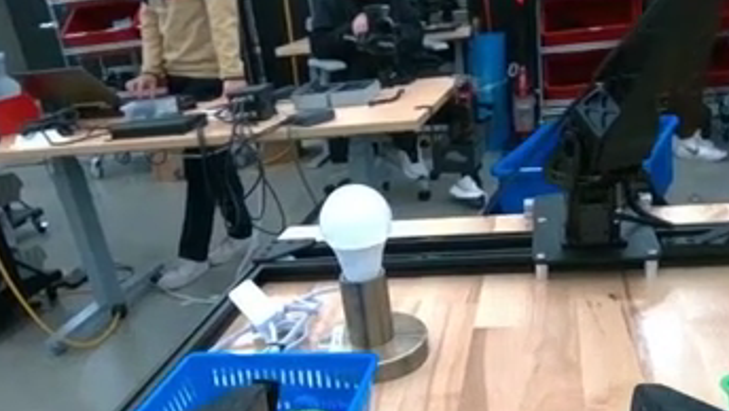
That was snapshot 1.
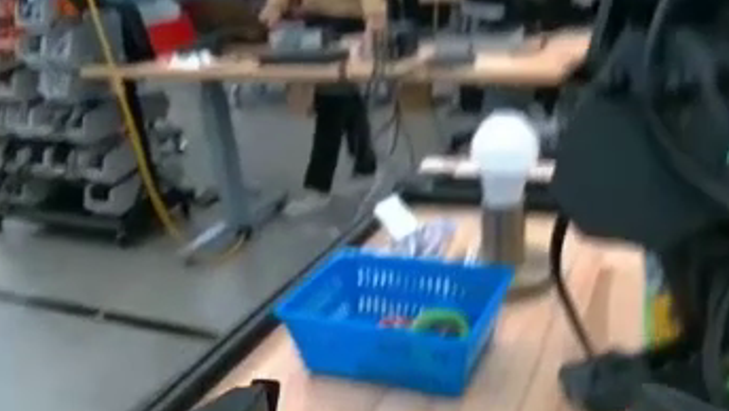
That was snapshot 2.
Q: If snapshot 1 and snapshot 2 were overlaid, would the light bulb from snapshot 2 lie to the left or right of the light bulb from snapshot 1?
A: right
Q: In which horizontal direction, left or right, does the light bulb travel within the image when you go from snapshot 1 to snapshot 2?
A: right
